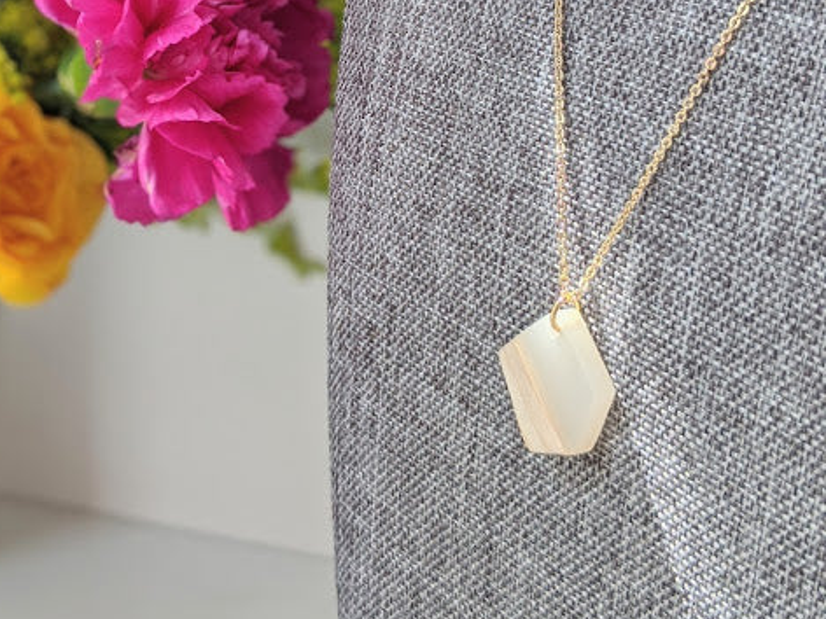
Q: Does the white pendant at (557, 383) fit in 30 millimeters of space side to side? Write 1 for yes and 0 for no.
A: 1
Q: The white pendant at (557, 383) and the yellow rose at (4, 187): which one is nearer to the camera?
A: The white pendant is closer to the camera.
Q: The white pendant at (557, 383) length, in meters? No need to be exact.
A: About 0.02 meters, I think.
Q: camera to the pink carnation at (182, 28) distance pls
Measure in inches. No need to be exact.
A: It's 15 inches away.
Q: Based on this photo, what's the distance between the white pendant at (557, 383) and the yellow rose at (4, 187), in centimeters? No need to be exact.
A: That's roughly 13 centimeters.
